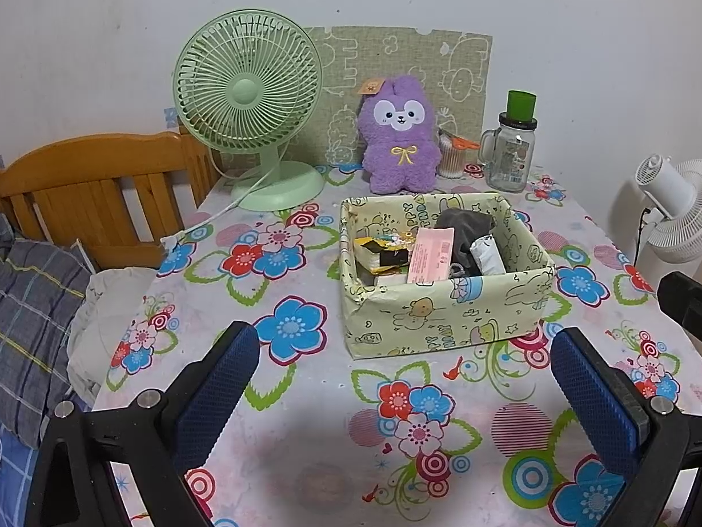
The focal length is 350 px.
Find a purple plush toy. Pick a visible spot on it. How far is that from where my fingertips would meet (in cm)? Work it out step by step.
Where the fingertips would meet: at (401, 315), depth ≈ 13.1 cm
Purple plush toy: at (397, 136), depth ≈ 59.3 cm
Forward = object depth − fingertip depth = 59.3 − 13.1 = 46.2 cm
Right of the fingertips ≈ -0.8 cm
Down from the fingertips ≈ -18.5 cm
Straight-line distance = √(forward² + right² + down²) = √(46.2² + (-0.8)² + (-18.5)²) = 49.8 cm
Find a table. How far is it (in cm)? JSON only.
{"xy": [308, 402], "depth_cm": 28.4}
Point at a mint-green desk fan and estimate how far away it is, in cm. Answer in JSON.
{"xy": [251, 99], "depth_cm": 41.8}
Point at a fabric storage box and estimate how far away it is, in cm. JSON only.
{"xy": [445, 311], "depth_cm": 29.4}
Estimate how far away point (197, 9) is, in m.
0.504
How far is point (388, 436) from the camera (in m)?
0.261
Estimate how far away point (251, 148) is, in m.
0.488
